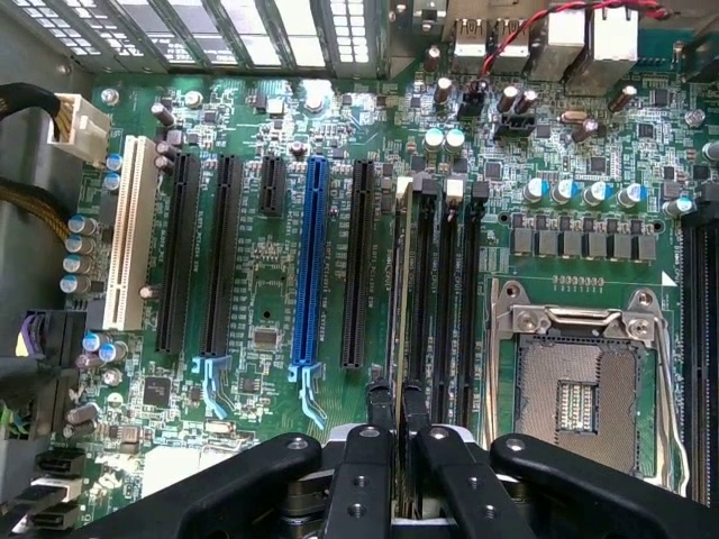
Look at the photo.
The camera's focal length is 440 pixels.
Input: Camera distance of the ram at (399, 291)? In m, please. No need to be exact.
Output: about 0.19 meters
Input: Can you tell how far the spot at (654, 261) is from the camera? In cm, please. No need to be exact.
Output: about 19 centimeters
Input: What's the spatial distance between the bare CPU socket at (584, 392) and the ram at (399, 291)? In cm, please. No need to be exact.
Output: about 9 centimeters
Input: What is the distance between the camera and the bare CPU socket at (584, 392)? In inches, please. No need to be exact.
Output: about 7 inches
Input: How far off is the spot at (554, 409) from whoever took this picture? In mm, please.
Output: about 185 millimeters
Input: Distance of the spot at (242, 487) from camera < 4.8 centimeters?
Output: no
